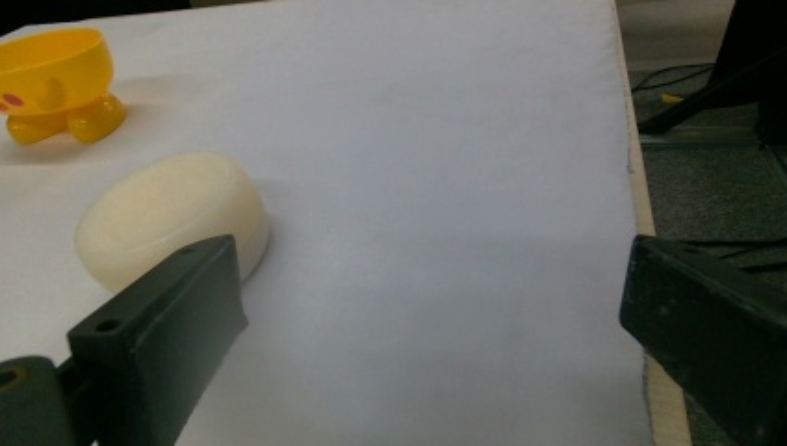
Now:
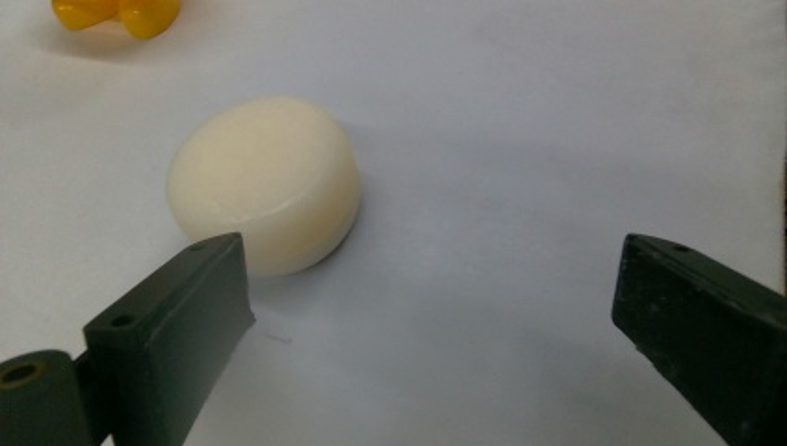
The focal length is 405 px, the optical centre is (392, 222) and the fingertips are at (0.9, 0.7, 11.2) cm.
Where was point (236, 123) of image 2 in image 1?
[147, 175]
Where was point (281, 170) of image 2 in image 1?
[181, 202]
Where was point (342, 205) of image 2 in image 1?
[240, 227]
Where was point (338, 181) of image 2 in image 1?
[233, 205]
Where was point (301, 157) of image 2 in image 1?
[201, 190]
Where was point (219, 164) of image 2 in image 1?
[126, 207]
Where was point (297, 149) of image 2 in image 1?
[198, 185]
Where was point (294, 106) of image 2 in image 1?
[200, 156]
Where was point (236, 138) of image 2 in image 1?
[145, 186]
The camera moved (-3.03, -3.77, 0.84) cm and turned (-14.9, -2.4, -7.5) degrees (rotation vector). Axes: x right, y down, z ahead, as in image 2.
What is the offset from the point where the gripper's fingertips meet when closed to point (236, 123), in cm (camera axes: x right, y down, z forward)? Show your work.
In image 1: (147, 175)
Lens distortion: small
Corrected for the turn = (147, 175) rotated by (14.9, 2.4, 7.5) degrees = (168, 32)
Disparity in y = 32 - 123 = -91 px
Pixels from centre = 32 - 222 = -190 px
Depth = (focal length · move down - pixels from centre · move ahead) / disparity = (405 · (-3.77) - (-190) · 0.84) / (-91) = (-1526.85 - (-159.6)) / (-91) = -1367.25 / (-91) = 15.0 cm
Right of the camera = (x - centre x) · depth / focal length = (236 - 392) · 15.0 / 405 = -5.8 cm
Down from the camera = (y - centre y) · depth / focal length = (123 - 222) · 15.0 / 405 = -3.7 cm
Offset = (right, down, depth) - fingertips = (-5.8, -3.7, 15.0) - (0.9, 0.7, 11.2) = (-6.7, -4.4, 3.8) cm
Between the fingers? no
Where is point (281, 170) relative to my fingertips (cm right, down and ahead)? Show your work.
In image 1: (181, 202)
Lens distortion: small
Corrected for the turn = (181, 202) rotated by (14.9, 2.4, 7.5) degrees = (202, 66)
Disparity in y = 66 - 170 = -104 px
Pixels from centre = 66 - 222 = -156 px
Depth = (focal length · move down - pixels from centre · move ahead) / disparity = (405 · (-3.77) - (-156) · 0.84) / (-104) = (-1526.85 - (-131.04)) / (-104) = -1395.81 / (-104) = 13.4 cm
Right of the camera = (x - centre x) · depth / focal length = (281 - 392) · 13.4 / 405 = -3.7 cm
Down from the camera = (y - centre y) · depth / focal length = (170 - 222) · 13.4 / 405 = -1.7 cm
Offset = (right, down, depth) - fingertips = (-3.7, -1.7, 13.4) - (0.9, 0.7, 11.2) = (-4.6, -2.4, 2.2) cm
Between the fingers? no
